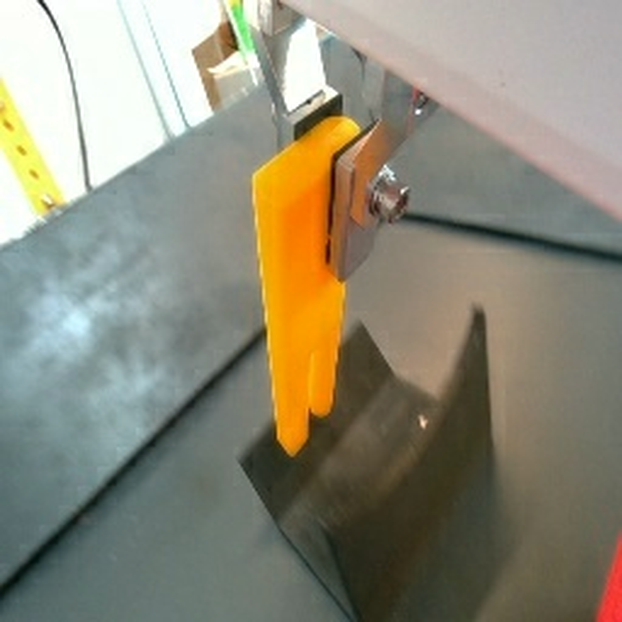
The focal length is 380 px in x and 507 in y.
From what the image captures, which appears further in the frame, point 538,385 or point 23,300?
point 23,300

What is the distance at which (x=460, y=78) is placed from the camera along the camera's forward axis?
0.068 metres

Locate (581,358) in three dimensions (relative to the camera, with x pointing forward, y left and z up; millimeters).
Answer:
(252, -186, -23)

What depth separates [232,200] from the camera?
1.388 ft

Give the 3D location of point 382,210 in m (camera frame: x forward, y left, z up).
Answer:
(0.120, -0.025, 0.024)

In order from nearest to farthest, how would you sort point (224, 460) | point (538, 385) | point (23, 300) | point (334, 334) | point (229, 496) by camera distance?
point (334, 334)
point (538, 385)
point (229, 496)
point (224, 460)
point (23, 300)

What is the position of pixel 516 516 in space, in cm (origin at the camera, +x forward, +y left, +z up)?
(20.3, -11.4, -8.2)

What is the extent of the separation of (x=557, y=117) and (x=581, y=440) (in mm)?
212

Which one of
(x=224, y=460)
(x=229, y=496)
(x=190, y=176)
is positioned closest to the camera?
(x=229, y=496)

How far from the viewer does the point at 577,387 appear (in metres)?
0.239

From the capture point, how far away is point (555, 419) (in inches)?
9.07

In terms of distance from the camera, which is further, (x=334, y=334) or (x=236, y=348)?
(x=236, y=348)

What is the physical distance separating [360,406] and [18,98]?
0.465m

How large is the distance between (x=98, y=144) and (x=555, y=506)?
1.773ft

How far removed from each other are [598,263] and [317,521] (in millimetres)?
270

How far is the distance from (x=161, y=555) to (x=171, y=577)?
19 millimetres

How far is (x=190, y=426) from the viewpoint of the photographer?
342 millimetres

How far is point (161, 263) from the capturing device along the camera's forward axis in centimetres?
38.4

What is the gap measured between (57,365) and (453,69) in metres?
0.369

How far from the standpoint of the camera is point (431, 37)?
0.229ft

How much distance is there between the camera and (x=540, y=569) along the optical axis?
18.4 cm

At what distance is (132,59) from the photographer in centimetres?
47.7
